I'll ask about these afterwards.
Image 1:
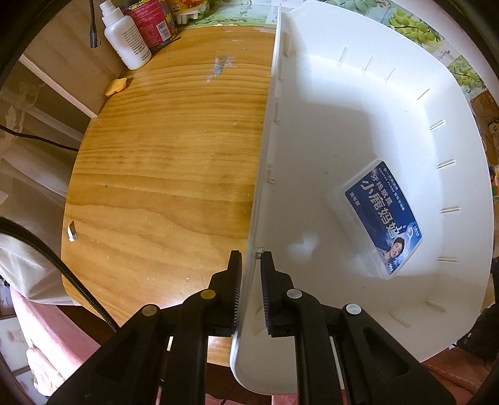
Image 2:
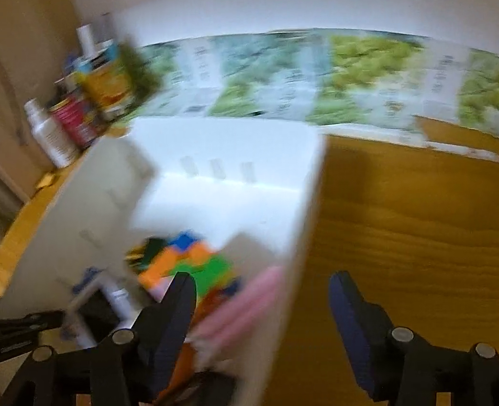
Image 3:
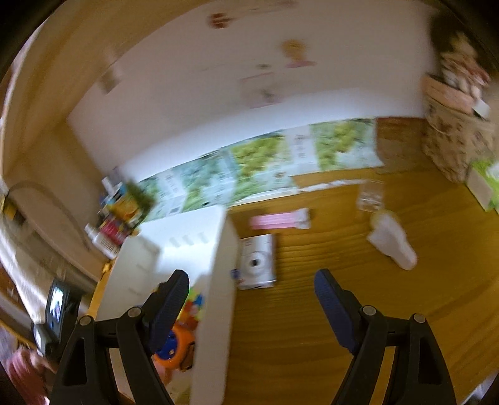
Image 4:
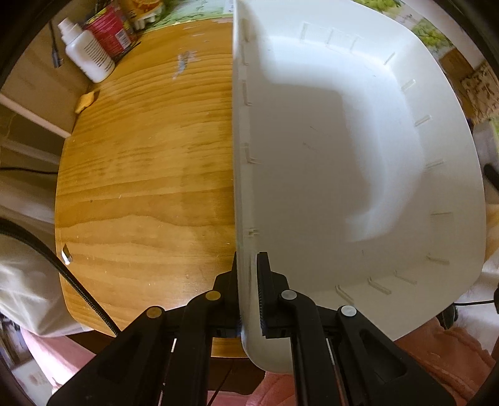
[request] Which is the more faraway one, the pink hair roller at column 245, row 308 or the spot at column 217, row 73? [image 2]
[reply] spot at column 217, row 73
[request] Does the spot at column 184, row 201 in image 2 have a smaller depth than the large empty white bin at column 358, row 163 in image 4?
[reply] nope
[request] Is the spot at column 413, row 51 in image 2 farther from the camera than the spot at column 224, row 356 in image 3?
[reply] yep
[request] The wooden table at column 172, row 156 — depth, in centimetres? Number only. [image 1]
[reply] 24.1
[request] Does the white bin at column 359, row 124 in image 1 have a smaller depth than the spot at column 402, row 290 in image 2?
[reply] yep
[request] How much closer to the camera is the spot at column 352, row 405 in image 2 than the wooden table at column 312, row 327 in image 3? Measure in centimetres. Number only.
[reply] 4.0
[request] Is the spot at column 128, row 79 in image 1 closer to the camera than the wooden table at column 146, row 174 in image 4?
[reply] nope
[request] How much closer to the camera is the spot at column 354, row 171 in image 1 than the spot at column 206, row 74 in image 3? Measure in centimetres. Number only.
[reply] 14.0
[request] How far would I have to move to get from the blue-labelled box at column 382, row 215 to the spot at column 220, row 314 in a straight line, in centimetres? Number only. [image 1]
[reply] 17.4
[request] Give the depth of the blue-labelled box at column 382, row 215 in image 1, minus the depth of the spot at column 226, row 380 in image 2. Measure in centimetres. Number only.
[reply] -3.0
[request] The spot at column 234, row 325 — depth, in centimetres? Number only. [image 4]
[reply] 6.6
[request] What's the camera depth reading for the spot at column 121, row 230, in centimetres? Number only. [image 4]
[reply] 22.2
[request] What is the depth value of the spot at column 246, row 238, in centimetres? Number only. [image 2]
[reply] 29.1
